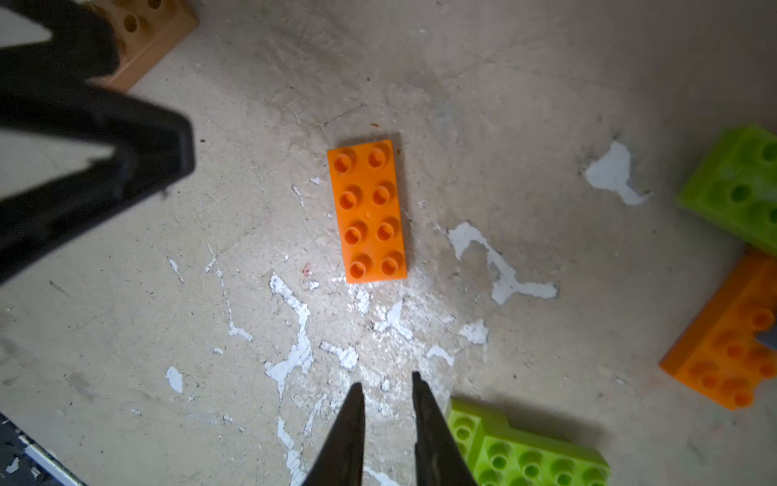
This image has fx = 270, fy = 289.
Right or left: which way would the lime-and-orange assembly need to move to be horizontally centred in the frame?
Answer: left
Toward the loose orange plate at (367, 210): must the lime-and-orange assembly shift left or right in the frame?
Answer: left
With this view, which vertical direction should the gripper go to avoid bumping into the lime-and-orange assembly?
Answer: up
